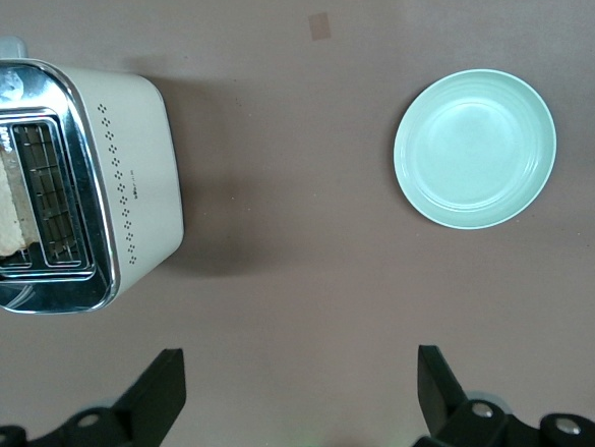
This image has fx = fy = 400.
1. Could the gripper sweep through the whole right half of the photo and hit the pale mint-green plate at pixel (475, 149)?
Yes.
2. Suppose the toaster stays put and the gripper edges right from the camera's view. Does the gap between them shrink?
No.
